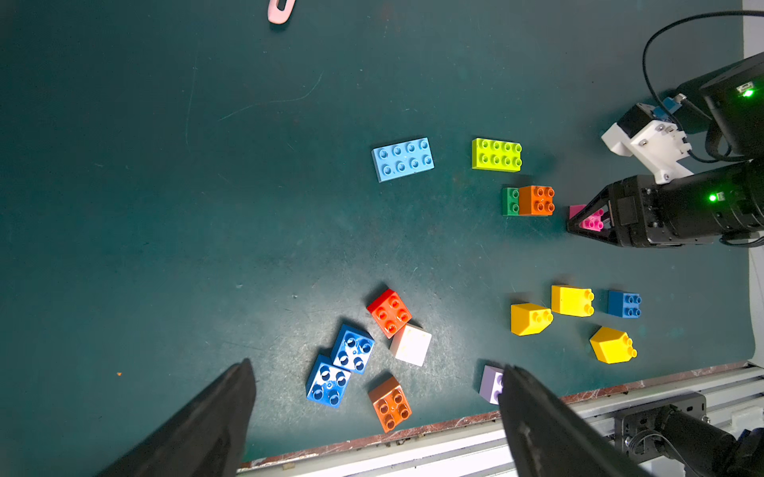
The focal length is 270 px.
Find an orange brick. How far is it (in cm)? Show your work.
Location: (388, 400)
Edges: (375, 411), (405, 397)
Size in the image = sqrt((405 - 375)^2 + (411 - 397)^2) = 33 px
True size: about 3.2 cm
Depth = focal length * true size / size in the image = 270 * 3.2 / 33 = 26.2 cm
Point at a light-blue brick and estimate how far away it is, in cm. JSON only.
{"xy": [401, 159], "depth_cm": 27.5}
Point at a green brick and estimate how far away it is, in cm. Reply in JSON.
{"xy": [510, 194], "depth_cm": 31.5}
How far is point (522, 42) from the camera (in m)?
0.335
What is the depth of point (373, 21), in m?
0.277
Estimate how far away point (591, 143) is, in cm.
37.0
